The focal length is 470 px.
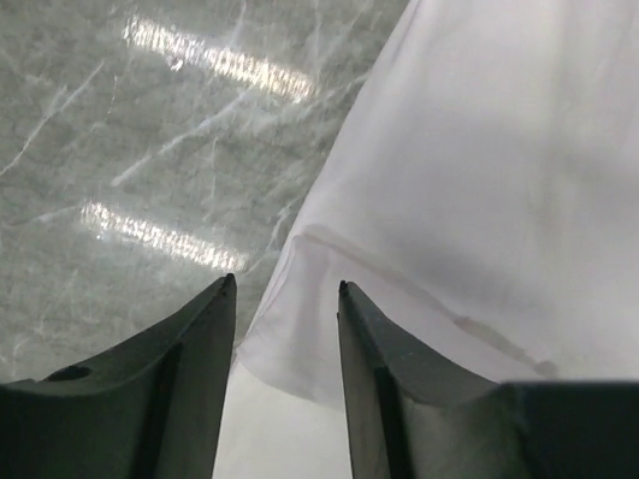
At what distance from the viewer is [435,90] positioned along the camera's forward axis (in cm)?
21.6

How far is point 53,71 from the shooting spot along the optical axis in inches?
8.52

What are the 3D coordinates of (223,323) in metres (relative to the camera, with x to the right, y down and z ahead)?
(-0.026, 0.022, 0.125)

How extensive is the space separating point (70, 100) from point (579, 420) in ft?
0.803

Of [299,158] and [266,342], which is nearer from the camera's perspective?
[299,158]

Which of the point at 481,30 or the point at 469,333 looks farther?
the point at 469,333

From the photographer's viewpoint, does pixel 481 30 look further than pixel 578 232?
No

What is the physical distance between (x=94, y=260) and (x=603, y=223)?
0.835ft

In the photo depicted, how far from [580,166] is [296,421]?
0.194 metres

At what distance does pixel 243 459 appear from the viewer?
266 mm

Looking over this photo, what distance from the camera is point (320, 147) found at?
223 millimetres

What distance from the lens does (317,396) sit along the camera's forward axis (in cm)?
25.5

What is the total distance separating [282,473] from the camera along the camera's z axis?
0.269 meters

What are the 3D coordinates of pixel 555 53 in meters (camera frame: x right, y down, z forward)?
(0.106, -0.083, 0.211)

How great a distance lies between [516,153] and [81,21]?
0.211 metres

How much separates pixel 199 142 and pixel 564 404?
213 millimetres

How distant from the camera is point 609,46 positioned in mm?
210

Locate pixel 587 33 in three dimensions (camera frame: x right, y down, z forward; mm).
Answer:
(119, -91, 209)

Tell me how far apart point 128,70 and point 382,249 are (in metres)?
0.148

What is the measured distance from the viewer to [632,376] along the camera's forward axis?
0.249 m

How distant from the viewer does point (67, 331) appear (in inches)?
9.83
